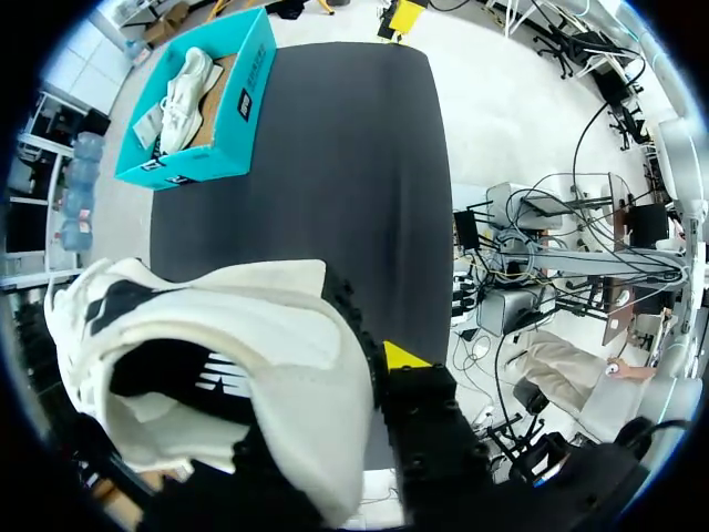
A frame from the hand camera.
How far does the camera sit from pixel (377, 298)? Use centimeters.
44.5 centimeters
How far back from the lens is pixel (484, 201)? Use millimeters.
1126 millimeters
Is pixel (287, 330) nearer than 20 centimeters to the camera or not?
Yes
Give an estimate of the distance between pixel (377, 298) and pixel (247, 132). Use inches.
16.4 inches
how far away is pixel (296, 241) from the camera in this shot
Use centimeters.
42.8 centimeters
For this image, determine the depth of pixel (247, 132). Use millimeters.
368 millimeters
